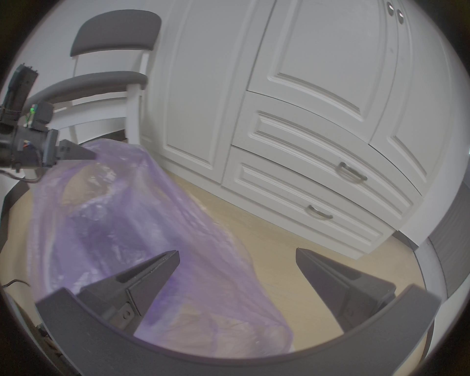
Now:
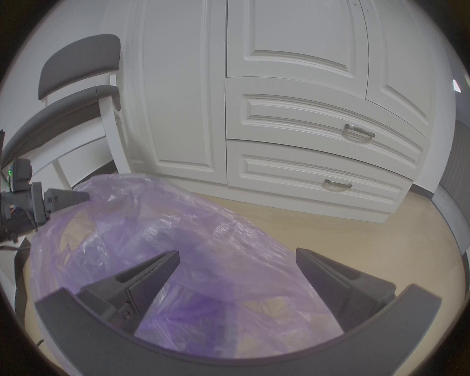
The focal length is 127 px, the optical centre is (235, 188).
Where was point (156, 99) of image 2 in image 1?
[179, 88]
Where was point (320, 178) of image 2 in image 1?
[305, 203]
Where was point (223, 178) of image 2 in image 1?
[219, 177]
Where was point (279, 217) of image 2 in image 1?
[259, 227]
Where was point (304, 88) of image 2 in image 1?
[313, 120]
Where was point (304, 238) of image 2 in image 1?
[275, 252]
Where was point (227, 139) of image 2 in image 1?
[231, 145]
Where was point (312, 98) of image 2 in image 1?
[318, 130]
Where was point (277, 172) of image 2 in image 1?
[268, 187]
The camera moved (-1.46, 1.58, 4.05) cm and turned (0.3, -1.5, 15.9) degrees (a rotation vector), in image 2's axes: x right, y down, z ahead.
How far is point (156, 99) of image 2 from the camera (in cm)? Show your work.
In image 1: (179, 88)
Lens distortion: too large to triangulate
Depth ≈ 35.8 cm
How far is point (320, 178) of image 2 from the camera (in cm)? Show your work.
In image 1: (305, 203)
Lens distortion: too large to triangulate
Depth ≈ 37.4 cm
